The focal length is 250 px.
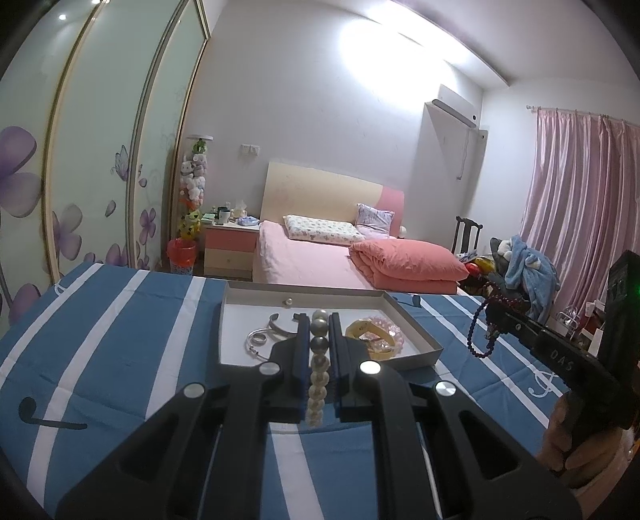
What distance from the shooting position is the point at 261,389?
6.3 cm

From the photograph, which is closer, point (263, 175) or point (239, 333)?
point (239, 333)

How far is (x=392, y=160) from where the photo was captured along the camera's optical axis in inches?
94.00

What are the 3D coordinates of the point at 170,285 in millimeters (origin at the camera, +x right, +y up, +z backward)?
(-281, -47, -401)

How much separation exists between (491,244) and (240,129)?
2.565 meters

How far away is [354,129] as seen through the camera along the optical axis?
2168 millimetres

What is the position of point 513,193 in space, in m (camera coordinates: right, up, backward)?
(2.242, 0.783, -2.116)

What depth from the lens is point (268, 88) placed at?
1.817 meters

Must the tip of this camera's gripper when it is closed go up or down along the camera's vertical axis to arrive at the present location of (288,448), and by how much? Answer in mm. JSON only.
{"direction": "down", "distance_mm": 143}

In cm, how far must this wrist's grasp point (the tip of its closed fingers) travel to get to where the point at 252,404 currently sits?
7.7

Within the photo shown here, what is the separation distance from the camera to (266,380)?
6.6cm

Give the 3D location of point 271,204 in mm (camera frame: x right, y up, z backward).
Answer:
(-432, 513, -2157)

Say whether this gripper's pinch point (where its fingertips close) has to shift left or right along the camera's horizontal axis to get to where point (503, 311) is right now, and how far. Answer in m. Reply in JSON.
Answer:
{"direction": "right", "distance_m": 0.153}

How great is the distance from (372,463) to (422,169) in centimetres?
289.0

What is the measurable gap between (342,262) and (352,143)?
1312 millimetres

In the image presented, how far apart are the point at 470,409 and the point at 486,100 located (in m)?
3.969

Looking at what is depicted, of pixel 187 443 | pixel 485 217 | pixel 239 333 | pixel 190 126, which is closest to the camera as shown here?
pixel 187 443

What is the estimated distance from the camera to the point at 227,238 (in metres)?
1.889

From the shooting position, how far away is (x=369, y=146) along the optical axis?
2.271 meters

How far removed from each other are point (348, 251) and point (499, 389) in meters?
1.644

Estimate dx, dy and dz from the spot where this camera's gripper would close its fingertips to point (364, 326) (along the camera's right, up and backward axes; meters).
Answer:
(0.070, -0.067, -0.238)

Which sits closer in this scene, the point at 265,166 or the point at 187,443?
the point at 187,443

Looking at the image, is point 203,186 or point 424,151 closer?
point 203,186

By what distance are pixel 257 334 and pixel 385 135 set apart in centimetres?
252.5

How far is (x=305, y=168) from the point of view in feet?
7.063

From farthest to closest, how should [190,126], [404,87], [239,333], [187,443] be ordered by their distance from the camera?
[404,87]
[190,126]
[239,333]
[187,443]

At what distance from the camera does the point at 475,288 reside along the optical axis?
222.1 centimetres
